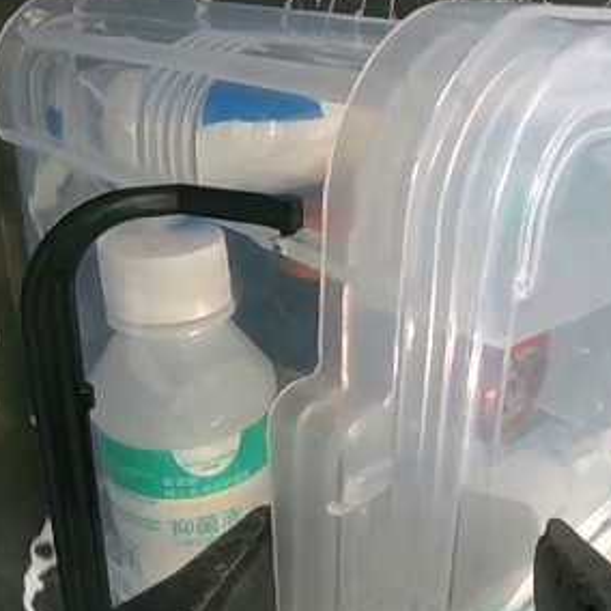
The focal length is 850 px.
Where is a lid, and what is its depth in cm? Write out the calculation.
Location: (164, 265)
Endpoints: (102, 279), (226, 264)
Size in the image = sqrt((226 - 102)**2 + (279 - 264)**2) = 125 px
Physical size ~ 2.1 cm
Depth = focal length * physical size / size in the image = 850 * 2.1 / 125 = 14.3 cm
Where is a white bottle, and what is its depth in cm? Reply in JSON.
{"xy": [183, 384], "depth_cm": 14.2}
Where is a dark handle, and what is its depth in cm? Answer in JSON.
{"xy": [63, 399], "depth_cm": 14.0}
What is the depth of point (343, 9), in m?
0.242
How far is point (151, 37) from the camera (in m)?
0.141
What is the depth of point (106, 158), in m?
0.146
